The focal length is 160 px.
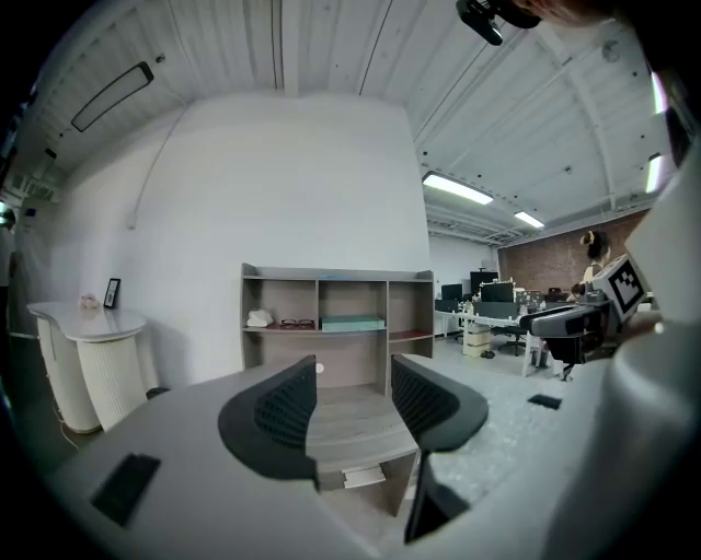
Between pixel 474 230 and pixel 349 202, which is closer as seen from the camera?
pixel 349 202

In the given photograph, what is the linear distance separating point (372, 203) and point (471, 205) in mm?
3038

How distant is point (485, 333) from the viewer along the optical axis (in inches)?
96.05

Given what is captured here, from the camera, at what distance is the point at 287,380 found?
71mm

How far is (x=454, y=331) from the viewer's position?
3.64 meters

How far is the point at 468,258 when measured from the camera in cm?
400.1

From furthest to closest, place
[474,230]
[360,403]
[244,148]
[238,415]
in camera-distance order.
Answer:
1. [474,230]
2. [244,148]
3. [360,403]
4. [238,415]

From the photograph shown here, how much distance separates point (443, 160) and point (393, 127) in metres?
1.18

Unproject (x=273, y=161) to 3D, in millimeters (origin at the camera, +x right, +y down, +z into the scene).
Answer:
(-459, -675, 781)

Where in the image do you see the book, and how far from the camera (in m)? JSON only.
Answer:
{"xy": [353, 323], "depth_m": 0.631}

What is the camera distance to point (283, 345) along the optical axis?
719mm

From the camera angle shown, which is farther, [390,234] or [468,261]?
[468,261]

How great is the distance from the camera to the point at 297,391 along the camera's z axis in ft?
0.26

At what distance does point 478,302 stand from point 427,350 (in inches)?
91.13

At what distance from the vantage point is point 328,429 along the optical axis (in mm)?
459

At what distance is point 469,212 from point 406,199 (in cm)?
304.9

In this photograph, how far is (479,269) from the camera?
13.374 feet

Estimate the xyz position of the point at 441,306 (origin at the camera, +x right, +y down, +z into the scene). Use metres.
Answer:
(1.857, 0.604, 3.189)
